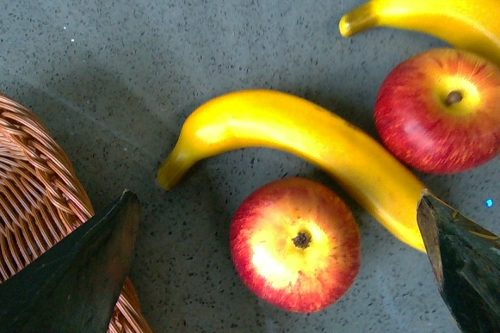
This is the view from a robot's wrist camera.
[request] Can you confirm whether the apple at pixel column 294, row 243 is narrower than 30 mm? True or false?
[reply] false
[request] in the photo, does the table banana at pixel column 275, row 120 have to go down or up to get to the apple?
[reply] down
